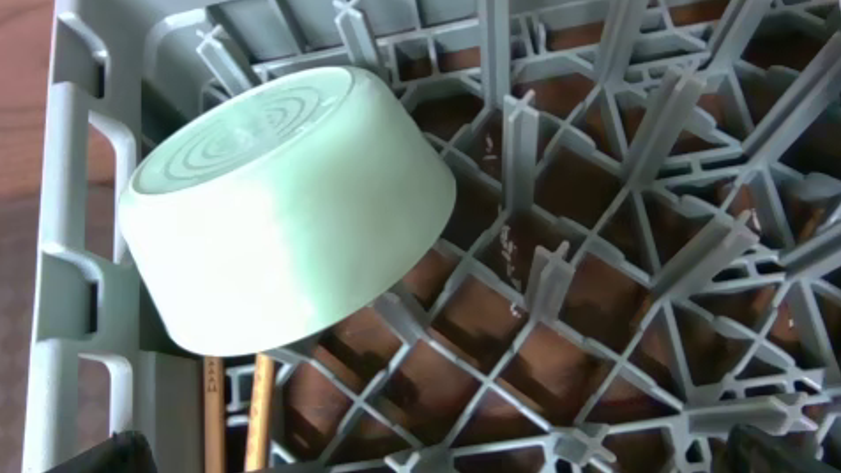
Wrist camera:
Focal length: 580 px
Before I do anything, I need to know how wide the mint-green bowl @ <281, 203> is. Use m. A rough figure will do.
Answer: approx. 0.10 m
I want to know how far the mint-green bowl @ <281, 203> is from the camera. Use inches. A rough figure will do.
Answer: approx. 6 in
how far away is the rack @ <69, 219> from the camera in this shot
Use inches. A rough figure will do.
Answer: approx. 8 in
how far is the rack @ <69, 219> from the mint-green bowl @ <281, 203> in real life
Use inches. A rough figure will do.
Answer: approx. 3 in
